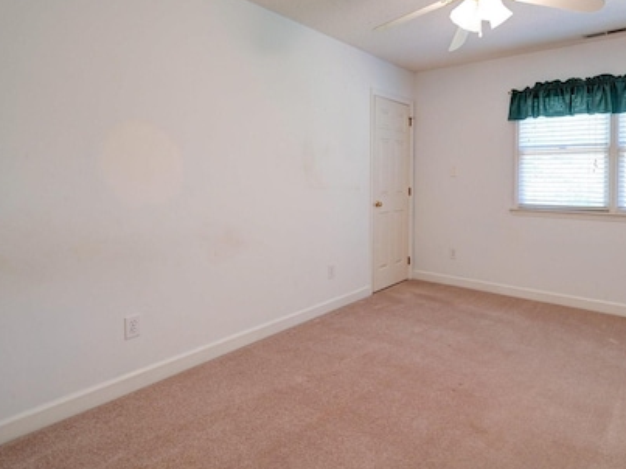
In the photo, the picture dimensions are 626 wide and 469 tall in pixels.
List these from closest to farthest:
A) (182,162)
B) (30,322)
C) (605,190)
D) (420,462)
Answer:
(420,462)
(30,322)
(182,162)
(605,190)

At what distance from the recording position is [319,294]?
374 cm

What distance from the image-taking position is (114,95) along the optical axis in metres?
2.35

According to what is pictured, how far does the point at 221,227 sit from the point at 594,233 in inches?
128

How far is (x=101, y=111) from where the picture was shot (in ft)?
7.60

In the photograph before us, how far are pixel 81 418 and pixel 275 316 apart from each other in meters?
1.34

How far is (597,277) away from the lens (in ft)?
11.2

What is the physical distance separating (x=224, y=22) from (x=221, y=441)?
252 cm

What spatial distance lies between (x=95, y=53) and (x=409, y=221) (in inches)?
136

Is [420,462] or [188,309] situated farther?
[188,309]

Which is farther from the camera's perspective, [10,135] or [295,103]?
[295,103]

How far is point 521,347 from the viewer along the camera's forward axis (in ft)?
9.40

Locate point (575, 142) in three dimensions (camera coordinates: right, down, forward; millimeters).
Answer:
(2508, -878, 3396)

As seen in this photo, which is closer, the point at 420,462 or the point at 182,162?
the point at 420,462

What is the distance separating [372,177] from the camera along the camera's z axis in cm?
408

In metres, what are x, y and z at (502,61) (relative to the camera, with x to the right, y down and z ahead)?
(1.99, -1.82, 3.74)

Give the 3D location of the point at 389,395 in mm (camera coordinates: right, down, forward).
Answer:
(461, 898, 2395)

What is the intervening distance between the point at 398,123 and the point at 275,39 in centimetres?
183

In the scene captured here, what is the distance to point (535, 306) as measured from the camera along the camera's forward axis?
3.66 metres

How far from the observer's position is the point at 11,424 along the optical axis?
227 cm

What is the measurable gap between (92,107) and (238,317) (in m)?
1.66

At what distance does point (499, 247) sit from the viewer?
159 inches

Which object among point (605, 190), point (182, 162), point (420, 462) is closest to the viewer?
point (420, 462)
